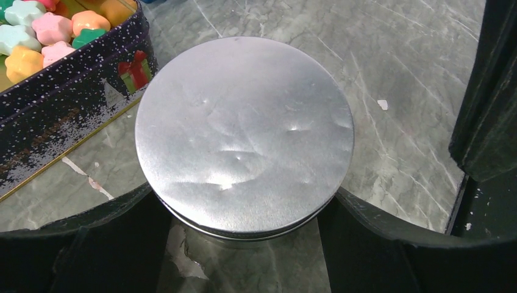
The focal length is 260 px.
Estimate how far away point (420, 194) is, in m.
0.173
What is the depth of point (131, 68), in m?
0.152
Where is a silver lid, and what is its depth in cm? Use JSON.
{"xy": [244, 130], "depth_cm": 9.6}
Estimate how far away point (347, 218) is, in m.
0.096
